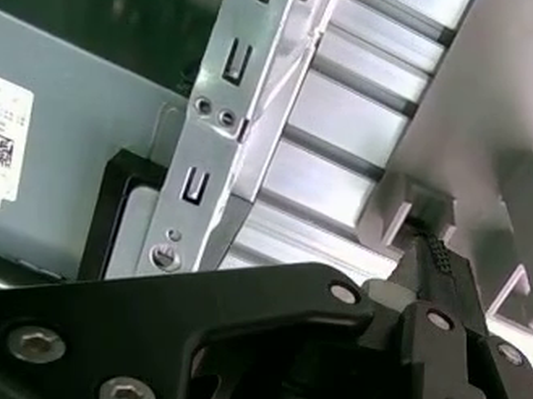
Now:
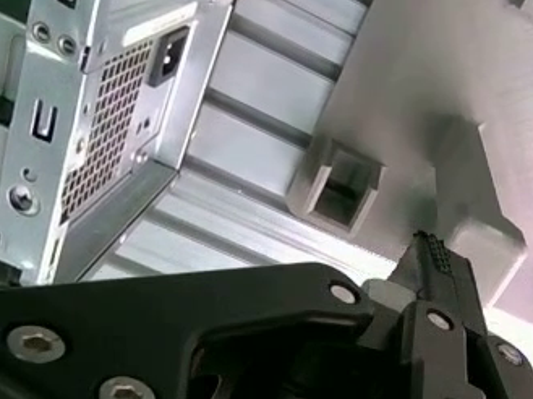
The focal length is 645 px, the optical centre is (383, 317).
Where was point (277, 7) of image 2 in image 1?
[358, 47]
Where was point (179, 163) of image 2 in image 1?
[253, 195]
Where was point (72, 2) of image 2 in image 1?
[236, 80]
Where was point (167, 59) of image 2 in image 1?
hidden
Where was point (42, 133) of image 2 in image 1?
[192, 197]
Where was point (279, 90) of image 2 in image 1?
[355, 125]
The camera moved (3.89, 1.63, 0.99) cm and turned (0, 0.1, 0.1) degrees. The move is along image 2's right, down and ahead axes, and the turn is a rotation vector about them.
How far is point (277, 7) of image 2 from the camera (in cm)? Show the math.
Same point in image 1: (358, 47)
Lens distortion: small
Corrected for the turn = (358, 47) rotated by (0, -0.1, -0.1) degrees = (356, 47)
Shift in x = 356 - 277 = 79 px
Pixels from centre = 356 - 383 = -27 px
Depth = (focal length * move right - pixels from centre * move ahead) / shift = (645 * 3.89 - (-27) * 0.99) / 79 = (2509.05 - (-26.73)) / 79 = 2535.78 / 79 = 32.1 cm
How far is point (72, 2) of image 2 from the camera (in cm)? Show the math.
Same point in image 1: (236, 80)
Lens distortion: too large to triangulate
Estimated depth ≈ 15.8 cm
